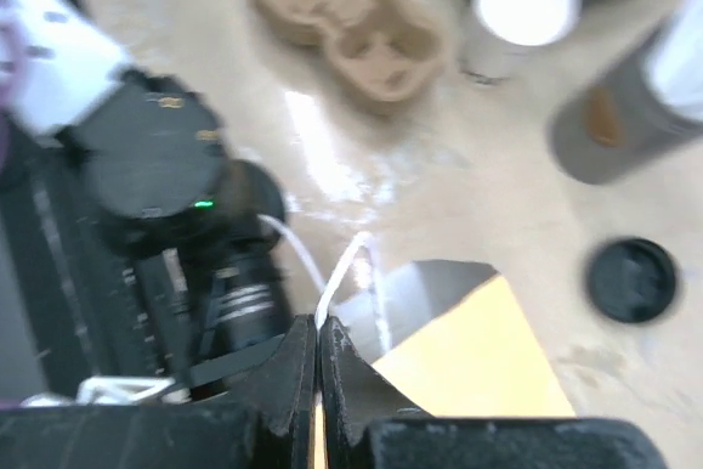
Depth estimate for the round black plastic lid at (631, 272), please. About 50.4cm from the camera.
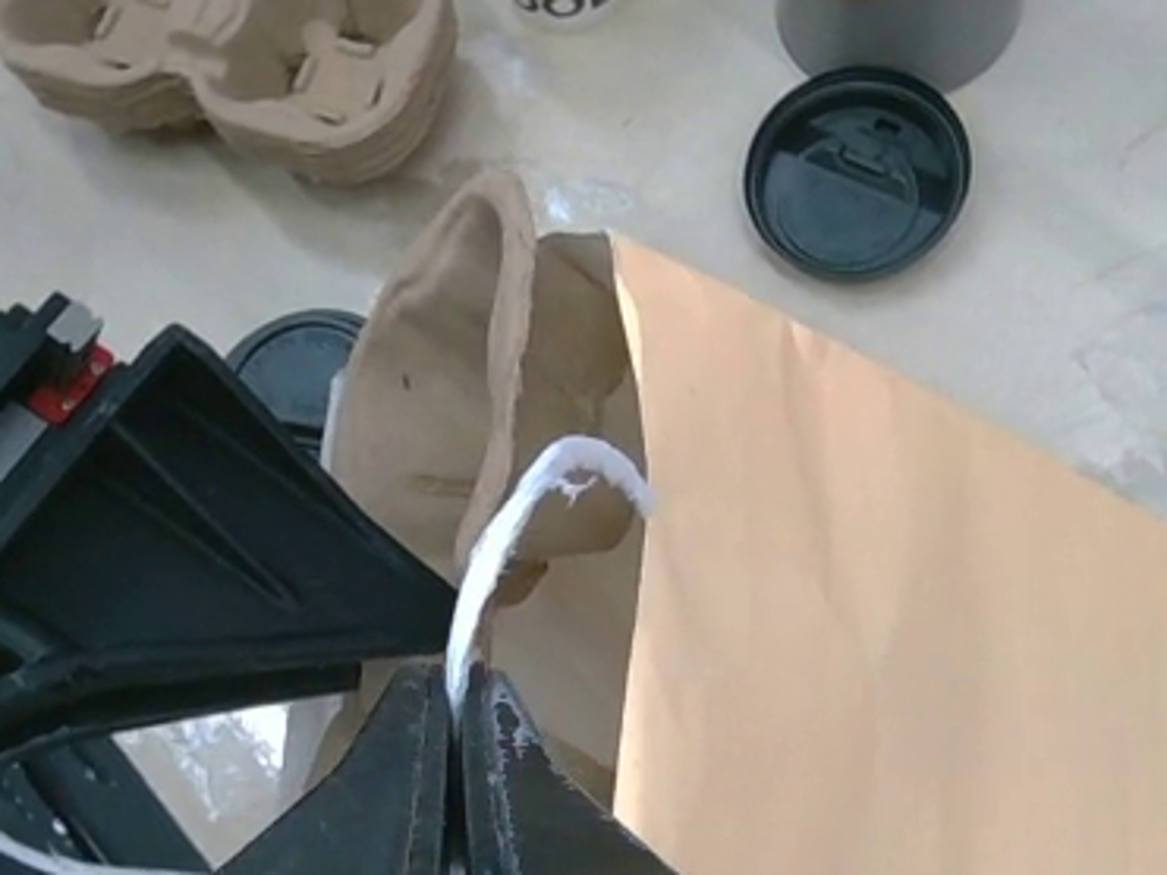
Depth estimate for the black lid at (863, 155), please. About 53.3cm from the camera.
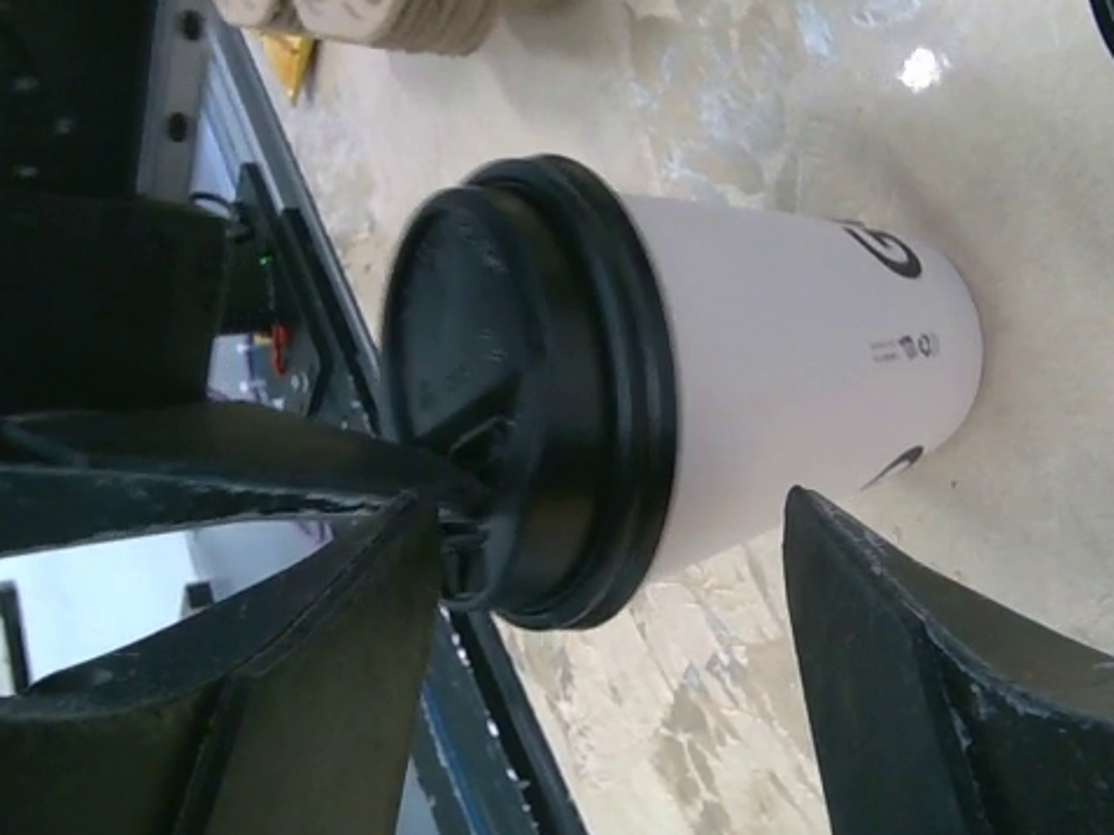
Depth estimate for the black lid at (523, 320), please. About 14.8cm from the camera.
